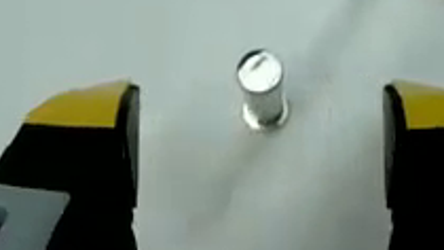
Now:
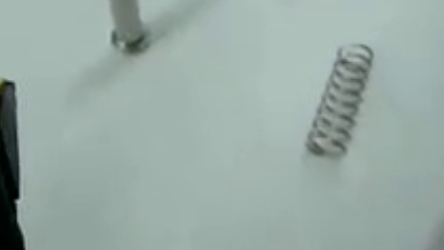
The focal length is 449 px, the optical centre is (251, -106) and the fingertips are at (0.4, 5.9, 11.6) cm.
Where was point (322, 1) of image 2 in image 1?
out of view
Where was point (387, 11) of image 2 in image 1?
out of view
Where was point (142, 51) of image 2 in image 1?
[284, 126]
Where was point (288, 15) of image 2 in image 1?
[442, 36]
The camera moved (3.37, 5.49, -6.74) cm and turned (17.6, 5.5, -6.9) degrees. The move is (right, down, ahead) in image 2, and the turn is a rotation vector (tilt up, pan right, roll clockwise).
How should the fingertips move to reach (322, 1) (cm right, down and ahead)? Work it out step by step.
Match in image 1: out of view, so can't triangulate
Depth: about 21.8 cm
Right of the camera: about 3.6 cm
Down from the camera: about 5.3 cm
Offset = (right, down, depth) - fingertips = (3.6, 5.3, 21.8) - (0.4, 5.9, 11.6) = (3.2, -0.6, 10.2) cm
Is that point where the fingertips would close? no
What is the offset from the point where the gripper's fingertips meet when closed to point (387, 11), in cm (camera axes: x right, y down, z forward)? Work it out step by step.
Match in image 1: out of view, so can't triangulate
Depth: about 21.5 cm
Right of the camera: about 6.9 cm
Down from the camera: about 6.0 cm
Offset = (right, down, depth) - fingertips = (6.9, 6.0, 21.5) - (0.4, 5.9, 11.6) = (6.5, 0.1, 9.9) cm
Is that point where the fingertips would close? no
